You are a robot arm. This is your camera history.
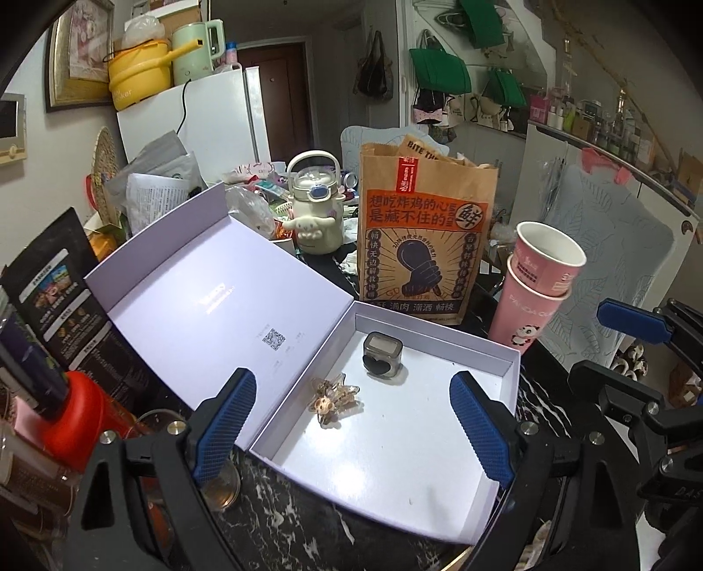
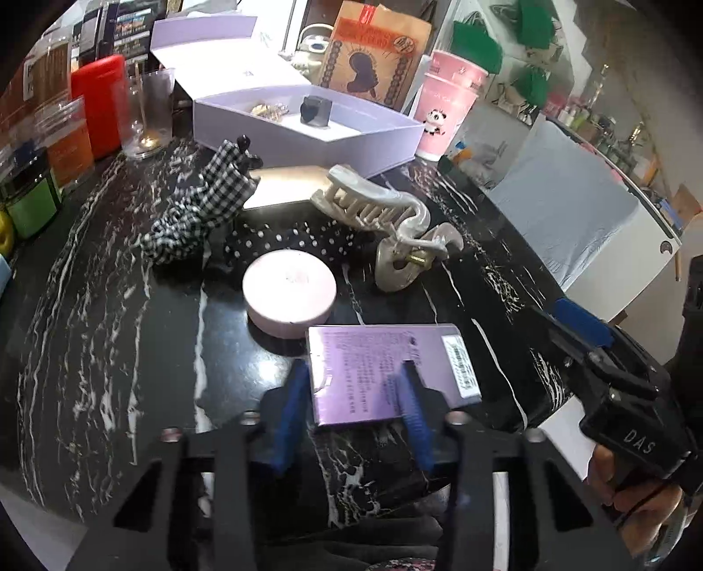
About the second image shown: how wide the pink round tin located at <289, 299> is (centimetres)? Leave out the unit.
4.8
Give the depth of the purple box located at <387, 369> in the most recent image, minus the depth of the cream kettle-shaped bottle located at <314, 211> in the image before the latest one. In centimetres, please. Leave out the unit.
-31.7
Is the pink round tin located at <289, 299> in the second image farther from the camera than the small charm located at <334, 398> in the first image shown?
Nope.
